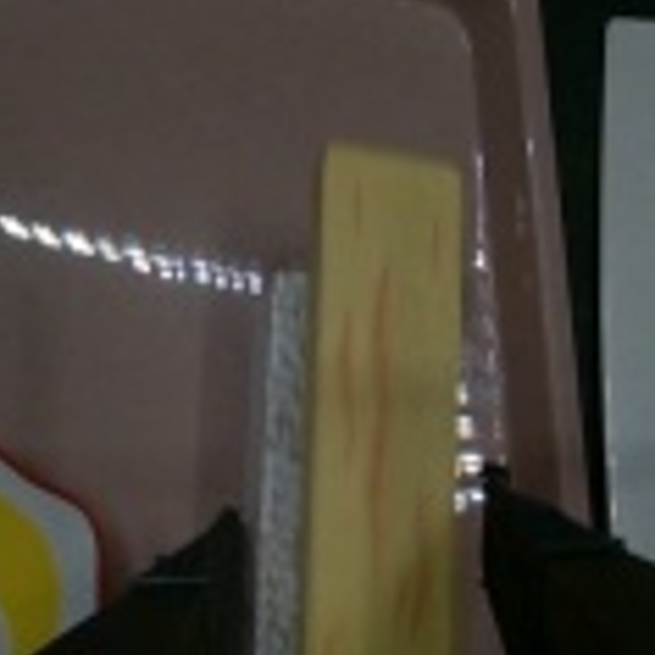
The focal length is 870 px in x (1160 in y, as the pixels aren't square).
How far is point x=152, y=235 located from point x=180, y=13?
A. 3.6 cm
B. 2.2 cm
A.

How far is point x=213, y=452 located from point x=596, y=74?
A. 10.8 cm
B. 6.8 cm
A.

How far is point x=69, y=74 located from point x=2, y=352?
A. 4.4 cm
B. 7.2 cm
A.

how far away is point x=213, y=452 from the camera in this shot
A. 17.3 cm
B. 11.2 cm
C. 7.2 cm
A.

